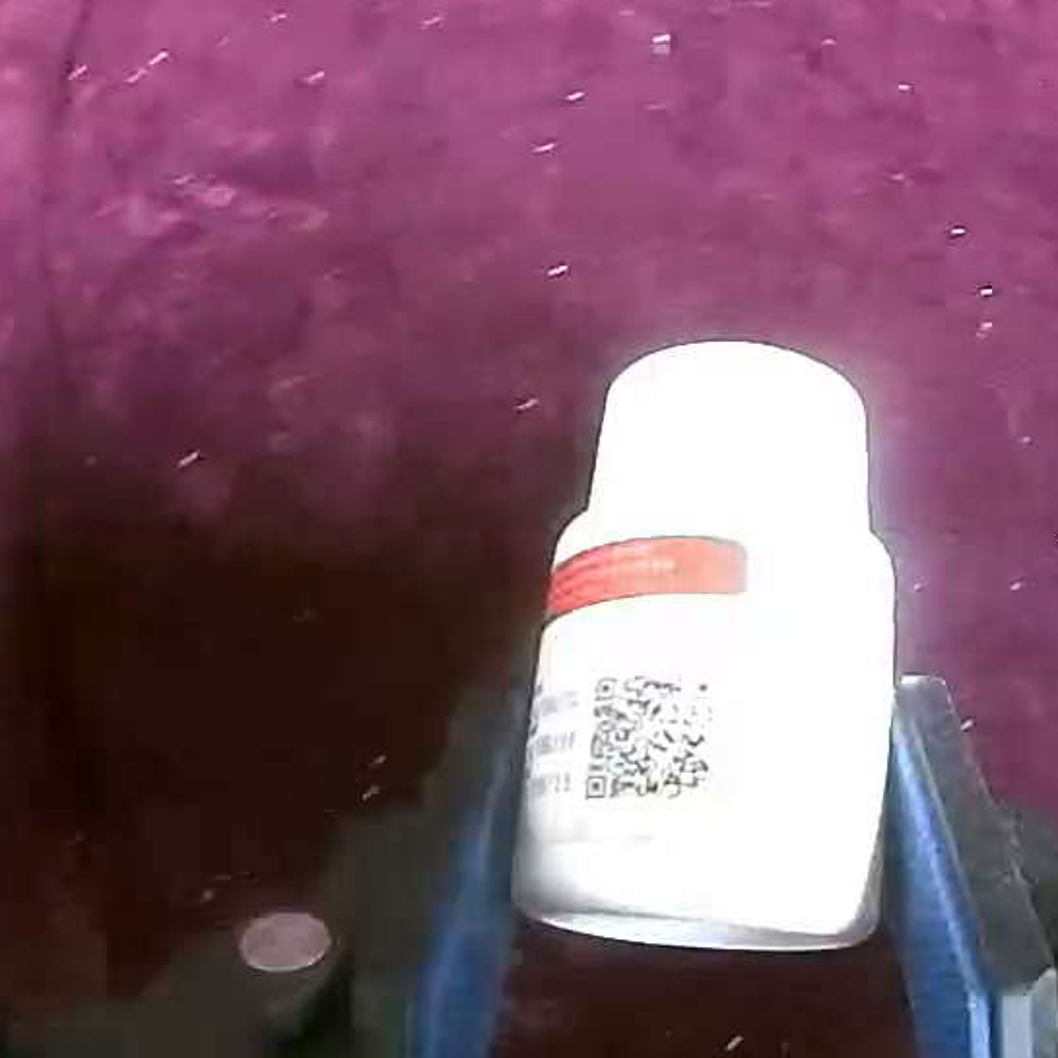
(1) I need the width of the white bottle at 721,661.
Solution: 31 millimetres
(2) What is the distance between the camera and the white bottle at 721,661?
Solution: 95 millimetres
